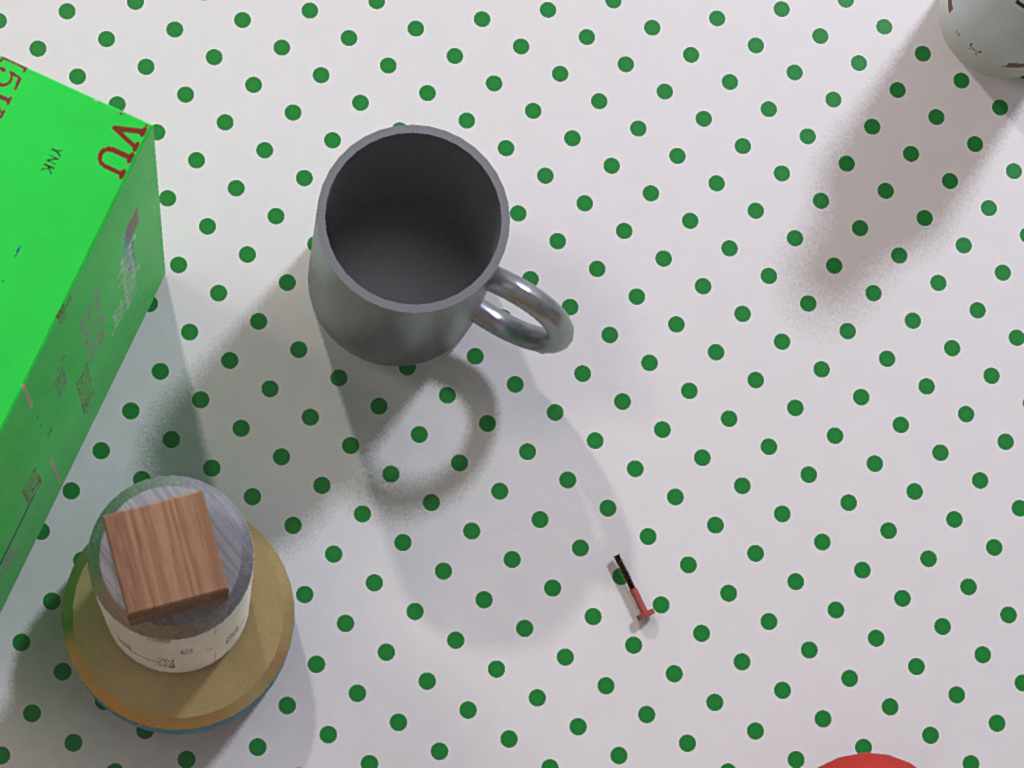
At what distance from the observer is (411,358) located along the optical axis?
3.466 ft

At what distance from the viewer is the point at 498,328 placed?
1048 mm

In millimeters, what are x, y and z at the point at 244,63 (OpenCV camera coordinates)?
(-106, -126, 1086)

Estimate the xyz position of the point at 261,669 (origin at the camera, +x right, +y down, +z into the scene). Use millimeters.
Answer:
(-92, 105, 1007)

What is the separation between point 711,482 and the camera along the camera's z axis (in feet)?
3.523

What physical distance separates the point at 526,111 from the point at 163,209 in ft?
0.488

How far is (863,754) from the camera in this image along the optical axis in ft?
3.353

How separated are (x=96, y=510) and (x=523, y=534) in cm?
16.4

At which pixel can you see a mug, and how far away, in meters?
[419, 249], 1.075 meters

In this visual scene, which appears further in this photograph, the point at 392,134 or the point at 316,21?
the point at 316,21

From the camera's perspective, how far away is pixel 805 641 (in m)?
1.066

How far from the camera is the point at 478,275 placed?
3.512 feet

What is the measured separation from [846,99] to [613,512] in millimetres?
195

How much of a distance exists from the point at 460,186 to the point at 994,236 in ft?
0.743

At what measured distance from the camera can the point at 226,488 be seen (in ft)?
3.457

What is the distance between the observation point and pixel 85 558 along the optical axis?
101.0cm

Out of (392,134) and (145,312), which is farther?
(145,312)

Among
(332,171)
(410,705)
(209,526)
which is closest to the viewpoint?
(209,526)
